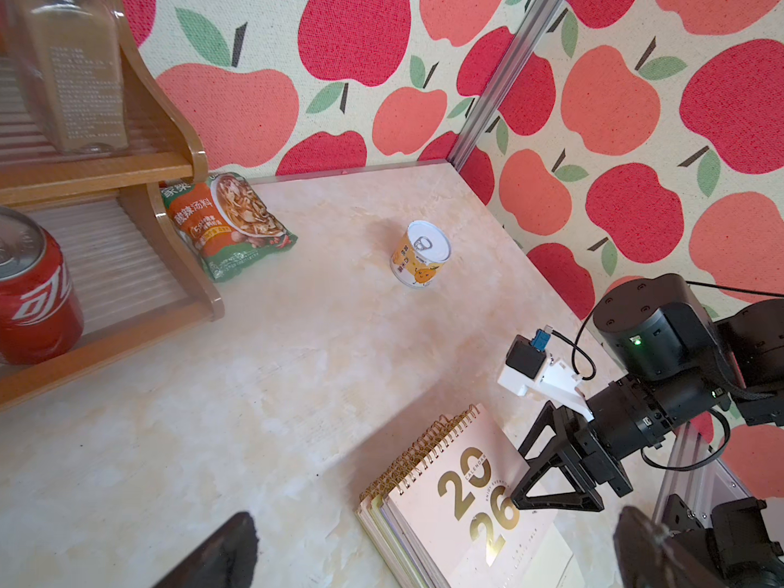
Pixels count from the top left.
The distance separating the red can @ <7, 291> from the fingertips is 30 centimeters.
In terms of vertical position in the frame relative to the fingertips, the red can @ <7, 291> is further up.
